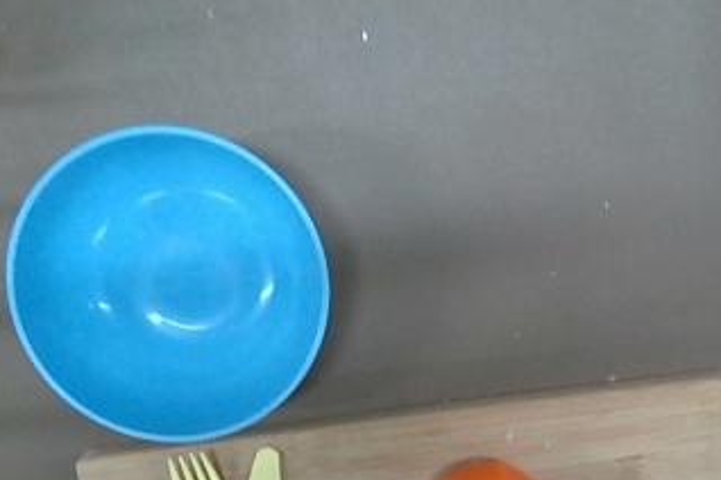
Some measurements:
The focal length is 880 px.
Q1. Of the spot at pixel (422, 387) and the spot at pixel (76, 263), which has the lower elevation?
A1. spot at pixel (422, 387)

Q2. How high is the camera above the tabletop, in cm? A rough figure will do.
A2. 42

